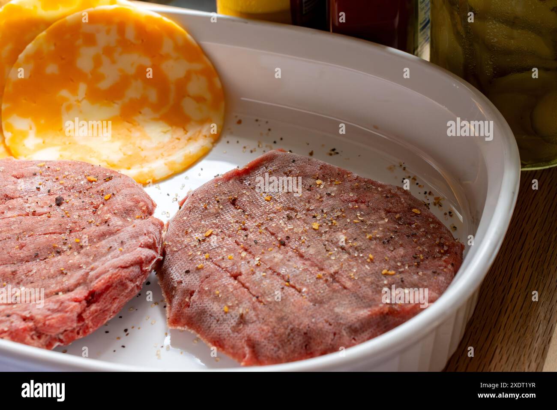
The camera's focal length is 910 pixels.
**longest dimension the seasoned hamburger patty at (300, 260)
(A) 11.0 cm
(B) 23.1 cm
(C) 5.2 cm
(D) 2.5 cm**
A

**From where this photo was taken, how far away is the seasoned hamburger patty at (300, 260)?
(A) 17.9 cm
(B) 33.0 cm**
B

